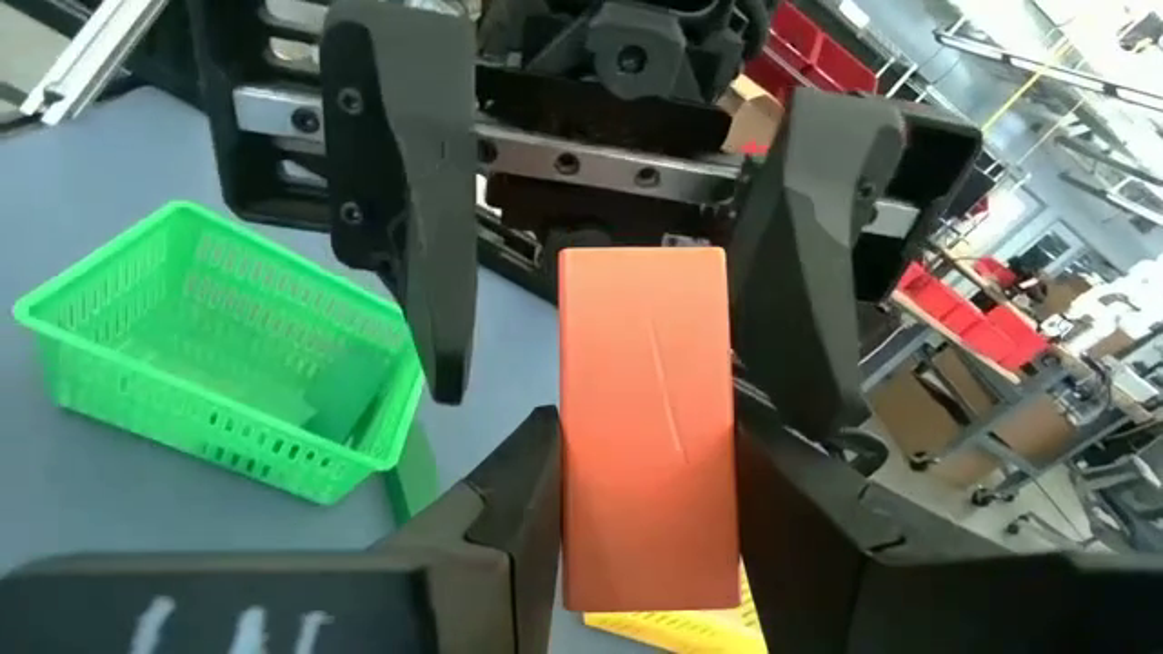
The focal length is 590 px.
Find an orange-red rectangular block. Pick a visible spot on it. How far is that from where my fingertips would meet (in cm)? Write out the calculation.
Where the fingertips would meet: at (639, 431), depth ≈ 10.9 cm
Orange-red rectangular block: at (647, 396), depth ≈ 9.5 cm
Forward = object depth - fingertip depth = 9.5 - 10.9 = -1.4 cm
Right of the fingertips ≈ 0.0 cm
Down from the fingertips ≈ -0.8 cm
Total distance = sqrt(forward^2 + right^2 + down^2) = sqrt((-1.4)^2 + 0.0^2 + (-0.8)^2) = 1.6 cm
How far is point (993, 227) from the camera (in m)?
4.073
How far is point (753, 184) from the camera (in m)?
0.130
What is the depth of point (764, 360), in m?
0.112
